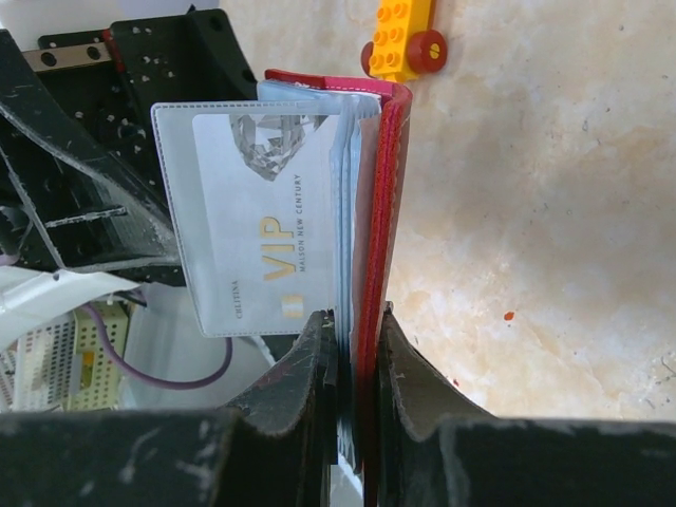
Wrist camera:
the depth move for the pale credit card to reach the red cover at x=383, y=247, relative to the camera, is closer
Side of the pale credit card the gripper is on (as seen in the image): right
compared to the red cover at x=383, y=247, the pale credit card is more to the left in this shot.
